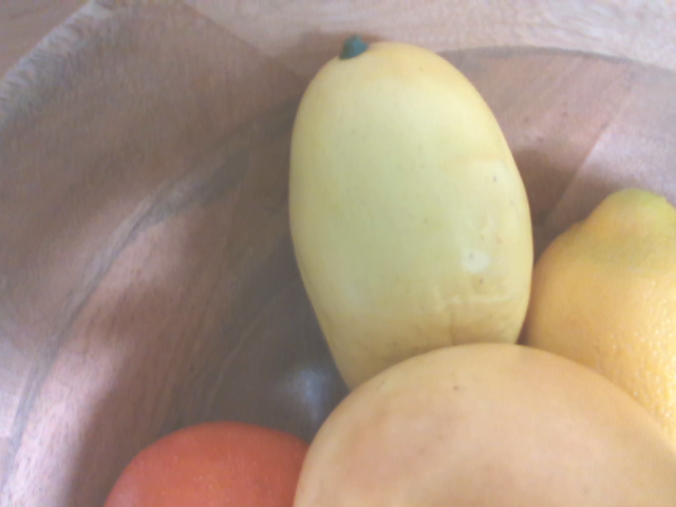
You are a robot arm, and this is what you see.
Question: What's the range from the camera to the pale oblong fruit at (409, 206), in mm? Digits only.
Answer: 122

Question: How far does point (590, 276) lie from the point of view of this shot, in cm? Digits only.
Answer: 14.4

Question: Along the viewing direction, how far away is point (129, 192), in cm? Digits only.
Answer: 14.6

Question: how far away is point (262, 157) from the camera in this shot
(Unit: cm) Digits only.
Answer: 15.3

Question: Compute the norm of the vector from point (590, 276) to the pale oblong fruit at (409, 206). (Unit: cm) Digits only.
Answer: 5.0

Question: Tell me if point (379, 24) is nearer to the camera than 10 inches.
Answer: Yes.

